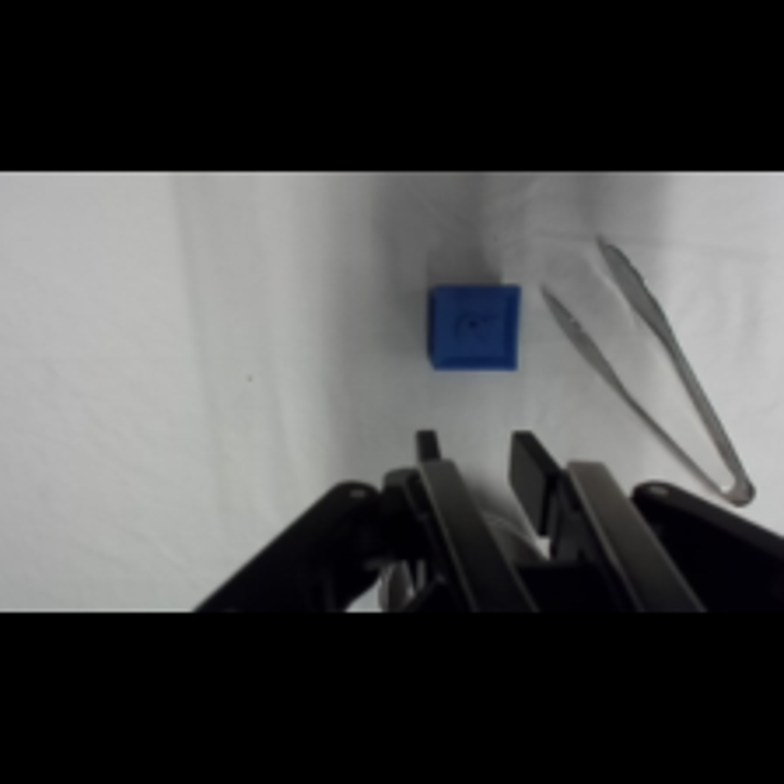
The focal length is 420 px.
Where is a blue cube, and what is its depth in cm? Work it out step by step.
Location: (474, 327)
Opposite edges: (428, 327), (516, 327)
Apparent size = 516 − 428 = 88 px
Real size ≈ 5.8 cm
Depth = focal length × real size ÷ apparent size = 420 × 5.8 ÷ 88 = 27.7 cm
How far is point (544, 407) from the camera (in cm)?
34.1
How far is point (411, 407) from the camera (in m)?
0.342
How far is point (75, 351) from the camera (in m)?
0.337
